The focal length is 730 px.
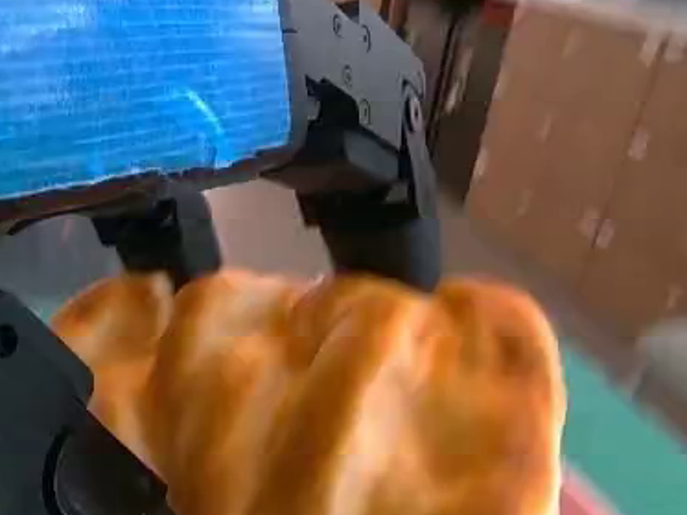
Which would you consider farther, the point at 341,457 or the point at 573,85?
the point at 573,85

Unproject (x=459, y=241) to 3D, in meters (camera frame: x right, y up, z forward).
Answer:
(0.373, 0.049, 2.386)

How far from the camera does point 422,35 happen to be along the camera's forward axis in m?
2.88

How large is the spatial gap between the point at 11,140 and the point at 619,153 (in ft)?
6.70

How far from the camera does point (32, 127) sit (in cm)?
5.9

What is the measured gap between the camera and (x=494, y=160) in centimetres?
240.2

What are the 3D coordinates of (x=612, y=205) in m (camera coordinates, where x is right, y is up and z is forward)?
(0.707, 0.137, 1.965)

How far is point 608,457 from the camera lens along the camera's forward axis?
0.40 m

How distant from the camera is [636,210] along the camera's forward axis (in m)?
1.90

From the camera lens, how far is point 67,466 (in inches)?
3.34

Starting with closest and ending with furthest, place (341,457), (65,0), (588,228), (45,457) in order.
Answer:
1. (65,0)
2. (45,457)
3. (341,457)
4. (588,228)

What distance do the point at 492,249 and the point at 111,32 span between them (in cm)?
234.7

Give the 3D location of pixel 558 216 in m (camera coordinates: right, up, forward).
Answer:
(0.618, 0.118, 2.137)

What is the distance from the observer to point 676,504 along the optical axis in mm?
374

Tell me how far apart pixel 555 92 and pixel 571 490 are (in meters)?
2.07

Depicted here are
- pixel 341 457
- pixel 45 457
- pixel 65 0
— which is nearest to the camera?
pixel 65 0

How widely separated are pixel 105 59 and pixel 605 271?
81.13 inches

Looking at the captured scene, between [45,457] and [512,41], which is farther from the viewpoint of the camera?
[512,41]

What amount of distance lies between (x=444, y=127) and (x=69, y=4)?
8.967 feet

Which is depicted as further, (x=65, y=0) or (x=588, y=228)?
(x=588, y=228)

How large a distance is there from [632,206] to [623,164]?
0.12 metres

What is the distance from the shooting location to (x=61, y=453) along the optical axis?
0.08m

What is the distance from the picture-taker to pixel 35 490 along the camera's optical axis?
82 mm
